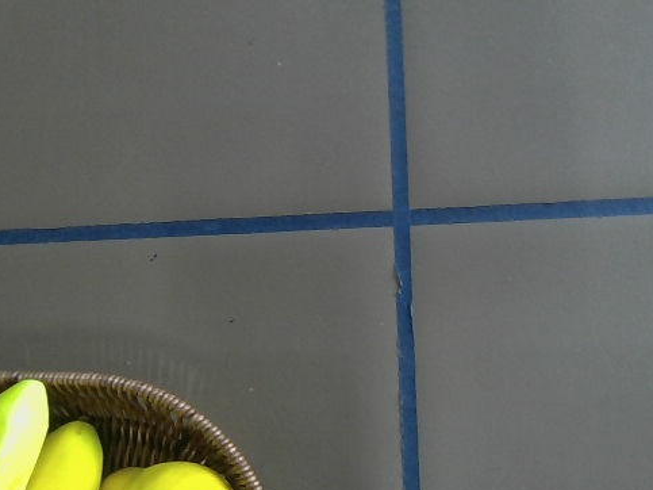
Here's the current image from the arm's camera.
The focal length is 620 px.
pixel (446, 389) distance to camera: 37.3 centimeters
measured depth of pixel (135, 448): 39.3 centimeters
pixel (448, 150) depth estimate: 38.1 centimeters
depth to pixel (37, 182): 42.2 centimeters
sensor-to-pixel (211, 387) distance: 39.6 centimeters
